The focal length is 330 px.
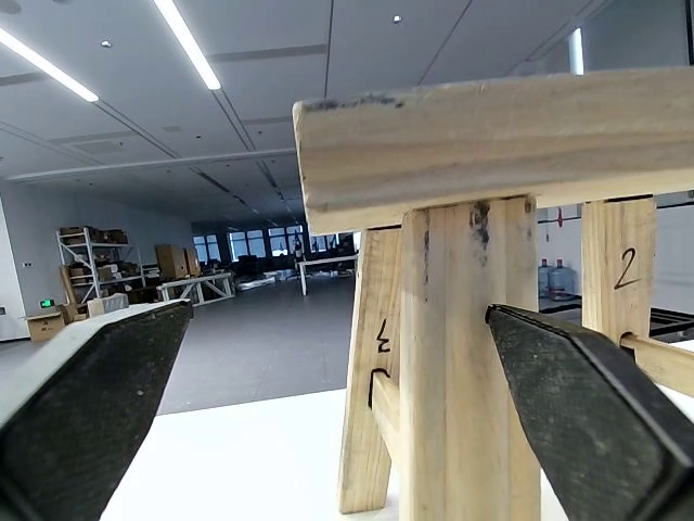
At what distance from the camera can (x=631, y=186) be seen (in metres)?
0.11

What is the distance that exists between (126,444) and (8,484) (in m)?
0.03

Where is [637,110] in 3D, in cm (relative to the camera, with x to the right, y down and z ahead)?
(7.7, -4.6, 8.7)

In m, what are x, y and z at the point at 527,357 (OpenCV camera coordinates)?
(0.041, 0.017, 0.076)

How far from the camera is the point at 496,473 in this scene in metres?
0.10

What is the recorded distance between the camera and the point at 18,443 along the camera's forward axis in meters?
0.04

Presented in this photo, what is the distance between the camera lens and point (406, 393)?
0.10 meters

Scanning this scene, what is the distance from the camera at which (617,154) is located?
88mm

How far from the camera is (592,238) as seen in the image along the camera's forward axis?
0.22 metres

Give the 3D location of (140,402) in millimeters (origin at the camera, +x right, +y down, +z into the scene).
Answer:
(-46, 26, 74)

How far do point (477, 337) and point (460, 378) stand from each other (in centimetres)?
1.3

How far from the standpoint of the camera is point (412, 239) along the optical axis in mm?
94

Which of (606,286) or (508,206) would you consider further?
(606,286)

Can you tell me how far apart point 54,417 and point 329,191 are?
66 millimetres

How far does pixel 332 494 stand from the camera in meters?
0.27

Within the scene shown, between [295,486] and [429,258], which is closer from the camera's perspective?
[429,258]

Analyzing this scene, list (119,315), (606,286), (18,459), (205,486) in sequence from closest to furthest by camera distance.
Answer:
(18,459), (119,315), (606,286), (205,486)

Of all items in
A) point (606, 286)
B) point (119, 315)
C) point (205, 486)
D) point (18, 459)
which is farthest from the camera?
point (205, 486)

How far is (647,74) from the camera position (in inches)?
3.42

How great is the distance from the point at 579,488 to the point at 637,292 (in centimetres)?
22.4

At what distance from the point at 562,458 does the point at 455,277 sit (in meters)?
0.05
